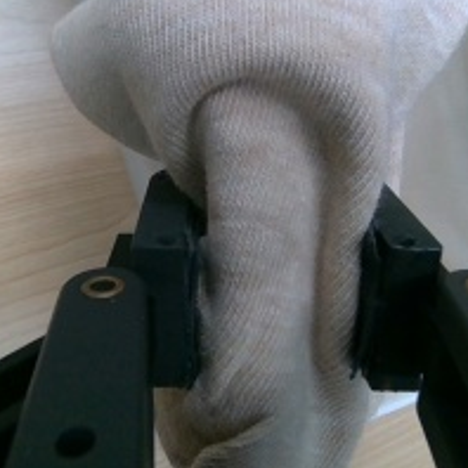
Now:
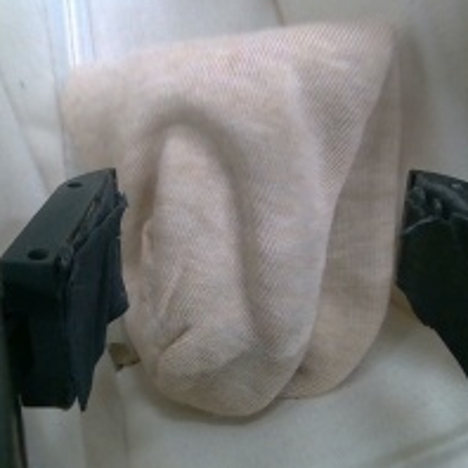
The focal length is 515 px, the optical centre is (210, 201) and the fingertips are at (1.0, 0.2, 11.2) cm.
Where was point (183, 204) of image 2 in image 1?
[259, 216]
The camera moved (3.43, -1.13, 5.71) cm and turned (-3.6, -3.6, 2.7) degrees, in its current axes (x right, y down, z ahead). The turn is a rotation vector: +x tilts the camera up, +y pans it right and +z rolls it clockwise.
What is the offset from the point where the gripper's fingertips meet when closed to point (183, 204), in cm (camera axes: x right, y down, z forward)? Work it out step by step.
Same point in image 1: (259, 216)
Lens distortion: small
Corrected for the turn = (259, 216) rotated by (3.6, 3.6, -2.7) degrees = (292, 181)
Shift in x = 292 - 183 = 109 px
Pixels from centre = 292 - 210 = 82 px
Depth = (focal length * move right - pixels from centre * move ahead) / shift = (515 * 3.43 - 82 * 5.71) / 109 = (1766.45 - 468.22) / 109 = 1298.23 / 109 = 11.9 cm
Right of the camera = (x - centre x) * depth / focal length = (183 - 210) * 11.9 / 515 = -0.6 cm
Down from the camera = (y - centre y) * depth / focal length = (204 - 201) * 11.9 / 515 = 0.1 cm
From the fingertips = (right, down, depth) - fingertips = (-0.6, 0.1, 11.9) - (1.0, 0.2, 11.2) = (-1.6, -0.1, 0.7) cm
Between the fingers? maybe
